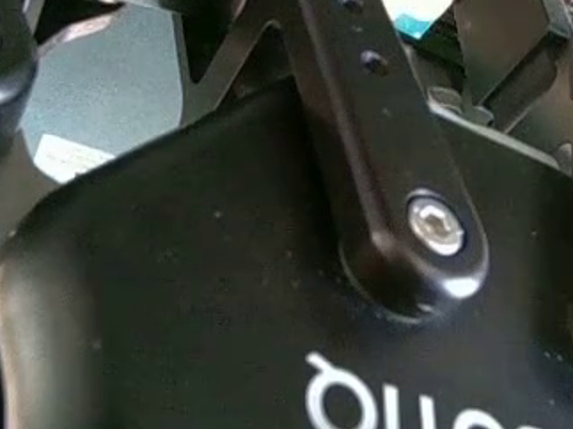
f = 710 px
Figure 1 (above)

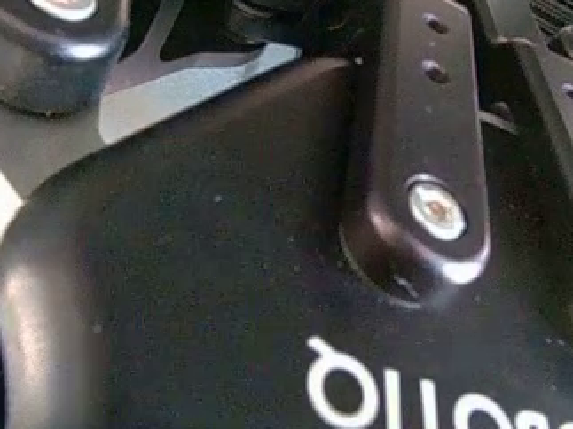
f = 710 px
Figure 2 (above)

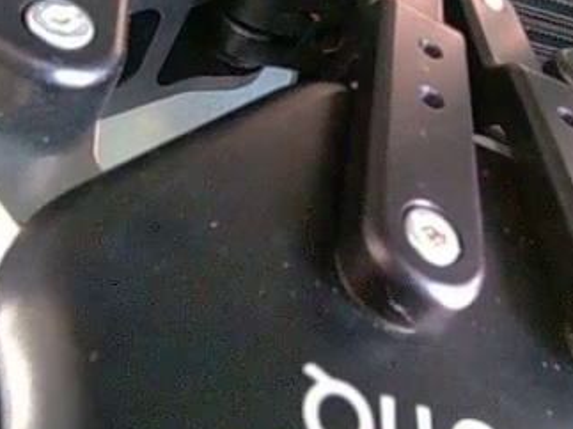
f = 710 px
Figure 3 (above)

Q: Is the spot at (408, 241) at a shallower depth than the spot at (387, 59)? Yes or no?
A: Yes.
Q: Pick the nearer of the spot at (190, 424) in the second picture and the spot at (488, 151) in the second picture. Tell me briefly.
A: The nearer one is the spot at (190, 424) in the second picture.
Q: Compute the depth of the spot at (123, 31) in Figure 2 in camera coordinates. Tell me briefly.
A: Approximately 7.1 centimetres.
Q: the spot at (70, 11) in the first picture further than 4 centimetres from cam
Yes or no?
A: Yes.
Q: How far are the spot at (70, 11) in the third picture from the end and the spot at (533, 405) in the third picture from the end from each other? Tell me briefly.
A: That's roughly 7.4 centimetres.
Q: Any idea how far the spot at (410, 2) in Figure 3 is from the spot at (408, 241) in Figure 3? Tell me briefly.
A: Straight line: 4.8 centimetres.
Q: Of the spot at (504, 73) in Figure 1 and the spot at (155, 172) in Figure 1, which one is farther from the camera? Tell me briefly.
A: The spot at (504, 73) in Figure 1, I'd say.
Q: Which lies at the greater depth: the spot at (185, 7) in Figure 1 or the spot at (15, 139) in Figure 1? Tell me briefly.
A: The spot at (185, 7) in Figure 1, by depth.
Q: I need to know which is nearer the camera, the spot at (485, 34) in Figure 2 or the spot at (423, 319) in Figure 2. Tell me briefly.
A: It's the spot at (423, 319) in Figure 2.
